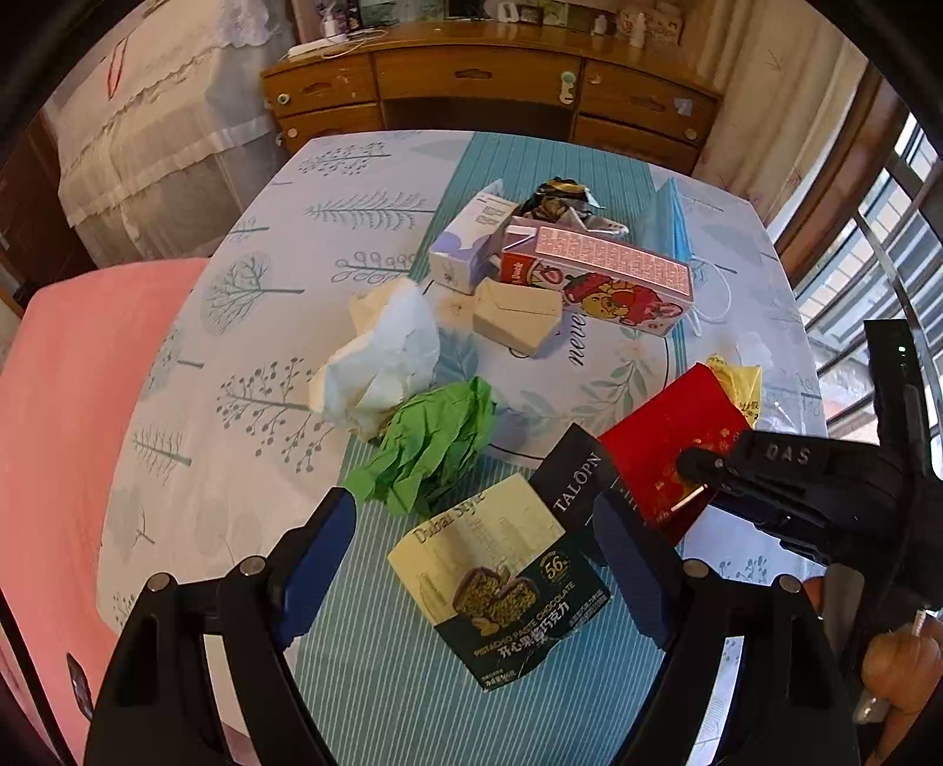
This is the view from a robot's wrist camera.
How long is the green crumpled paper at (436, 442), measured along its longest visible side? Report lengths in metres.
Estimated 0.079 metres.
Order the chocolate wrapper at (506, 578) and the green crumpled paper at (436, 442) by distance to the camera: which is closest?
the chocolate wrapper
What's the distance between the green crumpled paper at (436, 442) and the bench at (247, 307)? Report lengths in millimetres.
I get 225 millimetres.
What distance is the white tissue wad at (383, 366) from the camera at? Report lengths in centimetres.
17.9 centimetres or so.
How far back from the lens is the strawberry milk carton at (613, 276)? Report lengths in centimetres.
About 21.0 centimetres from the camera.
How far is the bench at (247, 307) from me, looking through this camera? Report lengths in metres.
Around 0.269 metres.
